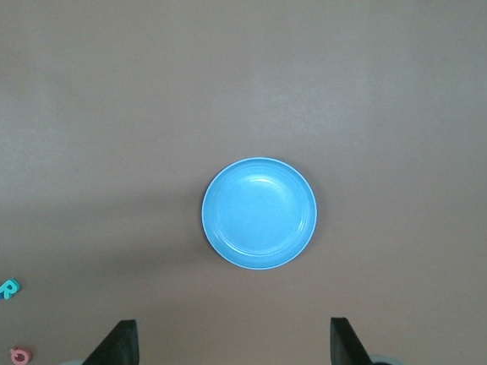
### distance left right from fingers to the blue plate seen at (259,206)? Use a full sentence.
The side-to-side move that centers the gripper on the blue plate is 1.9 cm to the right.

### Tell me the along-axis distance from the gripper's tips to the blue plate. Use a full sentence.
Looking down the gripper's axis, the fingertips are behind the blue plate by 41.9 cm.

